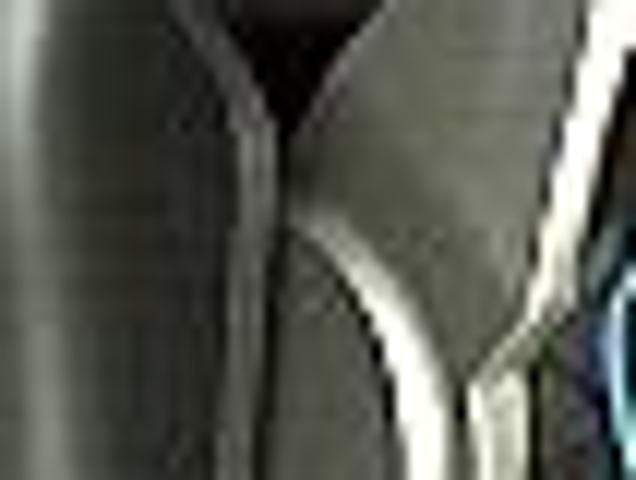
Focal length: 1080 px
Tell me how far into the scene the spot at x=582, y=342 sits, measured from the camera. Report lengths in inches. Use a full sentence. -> Seen from the camera, the spot at x=582, y=342 lies at a depth of 9.9 inches.
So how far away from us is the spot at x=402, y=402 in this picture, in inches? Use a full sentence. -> The distance from the camera to the spot at x=402, y=402 is 9.2 inches.
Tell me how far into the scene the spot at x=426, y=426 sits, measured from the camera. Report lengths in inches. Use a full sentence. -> The camera is separated from the spot at x=426, y=426 by 9.2 inches.
